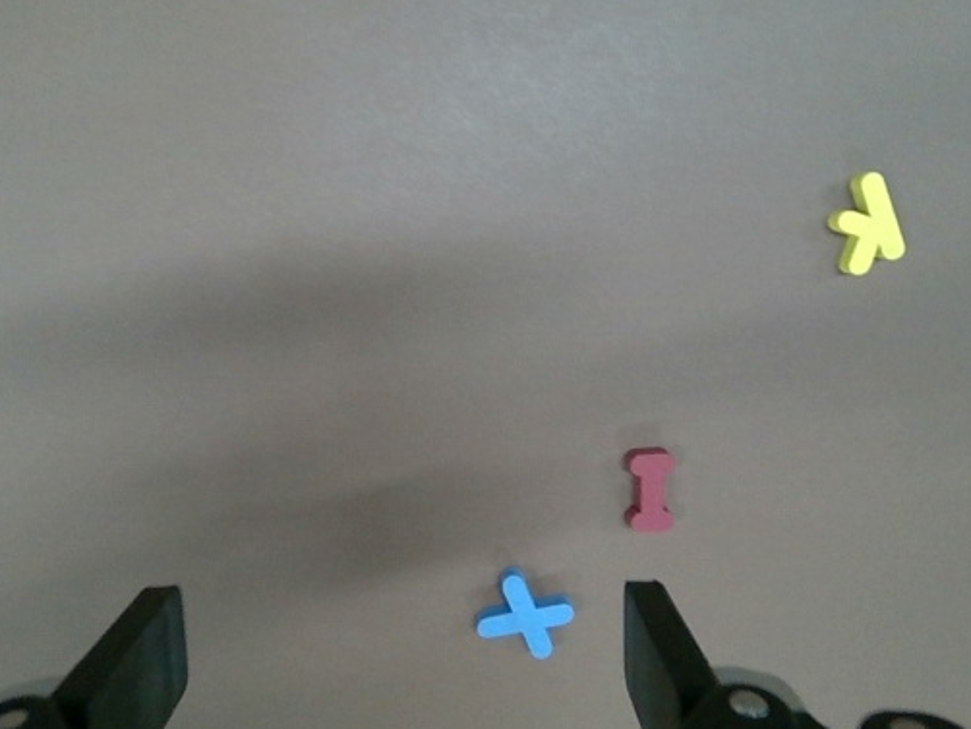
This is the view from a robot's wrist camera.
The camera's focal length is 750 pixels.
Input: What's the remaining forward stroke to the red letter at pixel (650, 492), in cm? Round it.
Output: 12
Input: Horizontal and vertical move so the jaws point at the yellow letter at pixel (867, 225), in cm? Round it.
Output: right by 16, up by 8
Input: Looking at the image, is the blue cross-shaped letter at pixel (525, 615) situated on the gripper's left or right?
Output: right
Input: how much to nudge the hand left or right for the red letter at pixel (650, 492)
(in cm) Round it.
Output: right by 9
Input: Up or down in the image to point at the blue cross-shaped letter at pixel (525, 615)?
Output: down
